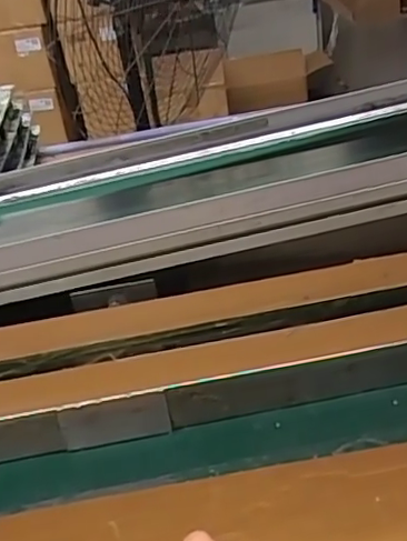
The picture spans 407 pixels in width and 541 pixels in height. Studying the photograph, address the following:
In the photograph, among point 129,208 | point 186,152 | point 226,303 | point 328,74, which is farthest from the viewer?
point 328,74

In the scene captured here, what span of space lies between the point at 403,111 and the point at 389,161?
0.20 m

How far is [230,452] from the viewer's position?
1.795ft

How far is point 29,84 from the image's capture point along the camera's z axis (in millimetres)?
2440

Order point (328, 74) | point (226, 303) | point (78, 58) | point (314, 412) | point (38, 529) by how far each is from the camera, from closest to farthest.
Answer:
1. point (38, 529)
2. point (314, 412)
3. point (226, 303)
4. point (78, 58)
5. point (328, 74)

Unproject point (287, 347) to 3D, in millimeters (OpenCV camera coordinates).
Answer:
(77, 69, 574)

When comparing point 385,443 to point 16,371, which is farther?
point 16,371

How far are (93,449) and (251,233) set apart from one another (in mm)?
266

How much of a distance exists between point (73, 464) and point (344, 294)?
30.0cm

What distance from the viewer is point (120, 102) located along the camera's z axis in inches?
52.87

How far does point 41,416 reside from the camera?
21.92 inches

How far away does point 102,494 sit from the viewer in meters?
0.54

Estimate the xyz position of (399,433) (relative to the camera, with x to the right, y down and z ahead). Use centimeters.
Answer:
(16.6, 13.7, 53.5)

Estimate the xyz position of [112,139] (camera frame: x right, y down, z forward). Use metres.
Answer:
(-0.174, -0.253, 1.174)

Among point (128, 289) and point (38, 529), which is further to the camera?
point (128, 289)

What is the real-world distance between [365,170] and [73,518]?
1.371 feet

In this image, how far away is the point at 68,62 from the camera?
121.5cm

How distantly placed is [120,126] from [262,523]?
1058 millimetres

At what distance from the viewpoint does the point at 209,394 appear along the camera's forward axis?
0.56m

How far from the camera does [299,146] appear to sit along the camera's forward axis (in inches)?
30.74

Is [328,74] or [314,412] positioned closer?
[314,412]

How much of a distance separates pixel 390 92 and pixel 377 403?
1.398 feet

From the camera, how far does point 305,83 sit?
9.068 feet
